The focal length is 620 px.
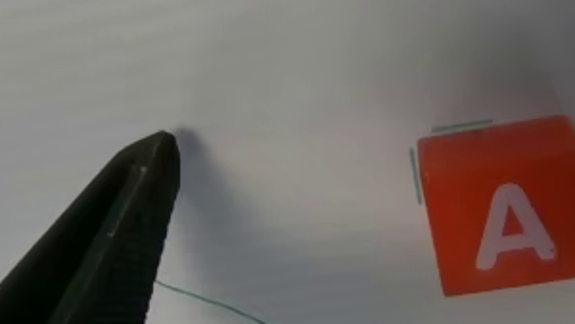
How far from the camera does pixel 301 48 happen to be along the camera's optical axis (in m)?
0.119

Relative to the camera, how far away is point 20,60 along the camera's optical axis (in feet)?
0.422

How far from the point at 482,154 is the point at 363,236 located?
0.035 meters

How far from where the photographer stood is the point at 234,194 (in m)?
0.134

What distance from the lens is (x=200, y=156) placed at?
0.132 m

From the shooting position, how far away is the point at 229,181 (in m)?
0.133

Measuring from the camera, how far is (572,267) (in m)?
0.112

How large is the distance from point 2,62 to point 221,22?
45 millimetres

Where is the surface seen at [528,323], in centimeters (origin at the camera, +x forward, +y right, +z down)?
(13.7, 5.6, 3.8)

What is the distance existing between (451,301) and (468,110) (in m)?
0.047

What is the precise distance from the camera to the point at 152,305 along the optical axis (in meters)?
0.150

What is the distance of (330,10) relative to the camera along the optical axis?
0.115 m

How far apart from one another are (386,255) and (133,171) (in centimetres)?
5.8

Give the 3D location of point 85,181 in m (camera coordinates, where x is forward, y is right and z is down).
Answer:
(0.138, -0.043, 0.004)

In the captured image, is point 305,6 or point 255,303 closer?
point 305,6

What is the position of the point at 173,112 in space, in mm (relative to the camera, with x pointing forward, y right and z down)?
(128, -22, -10)

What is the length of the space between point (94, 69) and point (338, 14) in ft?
0.162

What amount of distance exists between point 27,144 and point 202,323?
5.6 centimetres

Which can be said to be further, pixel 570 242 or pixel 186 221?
pixel 186 221

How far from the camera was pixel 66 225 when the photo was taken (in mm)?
97
